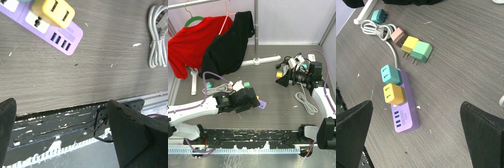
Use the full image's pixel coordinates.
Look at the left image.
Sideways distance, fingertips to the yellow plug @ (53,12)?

Left 0.9cm

